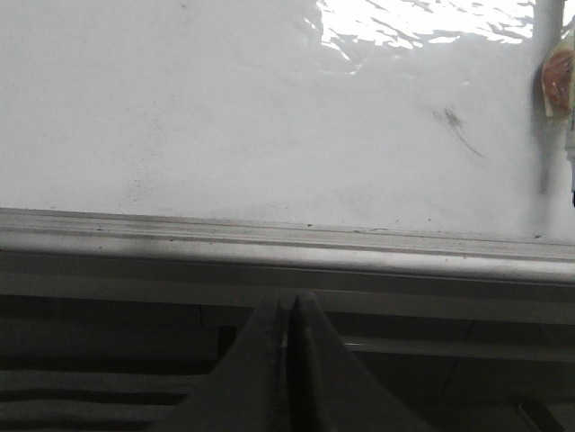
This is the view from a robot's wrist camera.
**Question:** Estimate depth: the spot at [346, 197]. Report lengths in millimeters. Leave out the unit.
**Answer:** 214

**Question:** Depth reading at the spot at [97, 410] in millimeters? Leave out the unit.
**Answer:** 353

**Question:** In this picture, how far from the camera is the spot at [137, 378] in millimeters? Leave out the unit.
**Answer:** 326

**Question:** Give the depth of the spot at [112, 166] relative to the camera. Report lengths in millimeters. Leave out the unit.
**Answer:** 214

